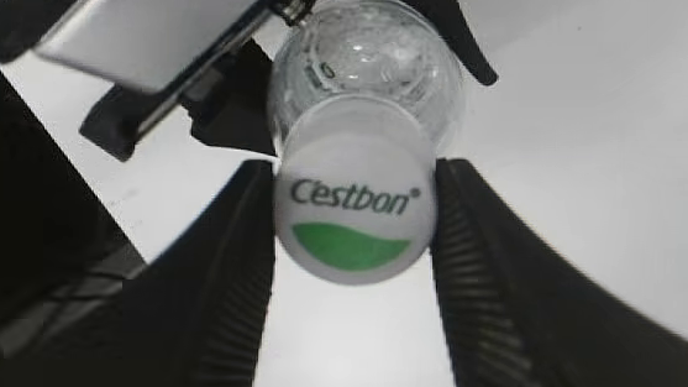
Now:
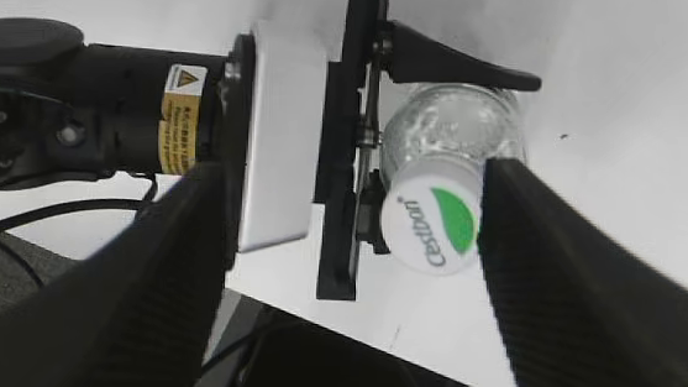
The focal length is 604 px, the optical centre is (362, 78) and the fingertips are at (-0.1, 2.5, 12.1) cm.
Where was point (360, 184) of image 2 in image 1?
[229, 45]
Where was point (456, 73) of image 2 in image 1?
[433, 4]
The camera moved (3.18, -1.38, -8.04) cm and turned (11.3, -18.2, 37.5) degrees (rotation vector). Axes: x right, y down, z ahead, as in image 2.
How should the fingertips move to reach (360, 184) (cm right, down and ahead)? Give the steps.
Match in image 1: (229, 45)
Lens distortion: small
Corrected for the turn = (229, 45) rotated by (-11.3, 18.2, -37.5) degrees = (455, 184)
Parallax in x = 455 - 360 = 95 px
Pixels from centre = 455 - 362 = 93 px
Depth = (focal length × move right - pixels from centre × move ahead) / parallax = (604 × 3.18 - 93 × (-8.04)) / 95 = (1920.72 - (-747.72)) / 95 = 2668.44 / 95 = 28.1 cm
Right of the camera = (x - centre x) × depth / focal length = (360 - 362) × 28.1 / 604 = -0.1 cm
Down from the camera = (y - centre y) × depth / focal length = (184 - 78) × 28.1 / 604 = 4.9 cm
Offset = (right, down, depth) - fingertips = (-0.1, 4.9, 28.1) - (-0.1, 2.5, 12.1) = (0.0, 2.4, 16.0) cm
Between the fingers? no
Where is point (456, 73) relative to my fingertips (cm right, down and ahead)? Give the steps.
Match in image 1: (433, 4)
Lens distortion: small
Corrected for the turn = (433, 4) rotated by (-11.3, 18.2, -37.5) degrees = (599, 21)
Parallax in x = 599 - 456 = 143 px
Pixels from centre = 599 - 362 = 237 px
Depth = (focal length × move right - pixels from centre × move ahead) / parallax = (604 × 3.18 - 237 × (-8.04)) / 143 = (1920.72 - (-1905.48)) / 143 = 3826.2 / 143 = 26.8 cm
Right of the camera = (x - centre x) × depth / focal length = (456 - 362) × 26.8 / 604 = 4.2 cm
Down from the camera = (y - centre y) × depth / focal length = (73 - 78) × 26.8 / 604 = -0.2 cm
Offset = (right, down, depth) - fingertips = (4.2, -0.2, 26.8) - (-0.1, 2.5, 12.1) = (4.3, -2.7, 14.7) cm
Between the fingers? no
